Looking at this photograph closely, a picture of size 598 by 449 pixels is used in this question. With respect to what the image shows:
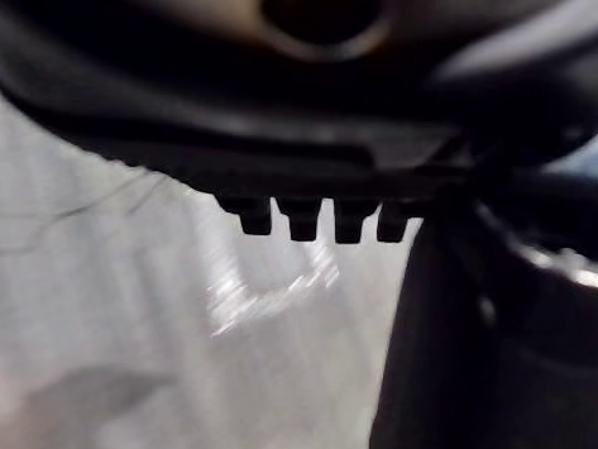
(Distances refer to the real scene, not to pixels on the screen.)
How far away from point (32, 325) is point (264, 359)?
0.417m

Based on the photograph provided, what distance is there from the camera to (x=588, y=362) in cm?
4.2

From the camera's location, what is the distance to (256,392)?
770mm

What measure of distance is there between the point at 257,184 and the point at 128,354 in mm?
666

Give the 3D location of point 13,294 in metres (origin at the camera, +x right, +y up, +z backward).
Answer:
(-0.402, -0.100, -0.562)

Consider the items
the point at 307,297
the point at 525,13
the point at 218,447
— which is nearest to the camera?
the point at 525,13

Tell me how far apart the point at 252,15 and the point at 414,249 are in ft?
0.136

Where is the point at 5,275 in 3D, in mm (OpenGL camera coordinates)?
(-412, -74, -564)

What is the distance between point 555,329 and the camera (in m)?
0.044

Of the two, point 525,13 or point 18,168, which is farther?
point 18,168

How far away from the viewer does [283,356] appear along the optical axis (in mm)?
842

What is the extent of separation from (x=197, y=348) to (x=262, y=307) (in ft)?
0.568

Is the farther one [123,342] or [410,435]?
[123,342]

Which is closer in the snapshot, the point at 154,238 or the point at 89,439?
the point at 89,439

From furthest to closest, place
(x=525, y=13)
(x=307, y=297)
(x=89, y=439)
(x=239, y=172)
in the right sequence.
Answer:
1. (x=307, y=297)
2. (x=89, y=439)
3. (x=239, y=172)
4. (x=525, y=13)

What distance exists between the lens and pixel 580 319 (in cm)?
4.2

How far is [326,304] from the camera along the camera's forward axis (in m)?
0.974

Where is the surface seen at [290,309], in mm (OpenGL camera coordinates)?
(-22, -206, -892)

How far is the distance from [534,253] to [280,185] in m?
0.042

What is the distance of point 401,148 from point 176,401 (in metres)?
0.726

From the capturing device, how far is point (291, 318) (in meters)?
0.884

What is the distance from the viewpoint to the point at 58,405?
1.814 feet

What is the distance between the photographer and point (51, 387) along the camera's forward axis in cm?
55.5
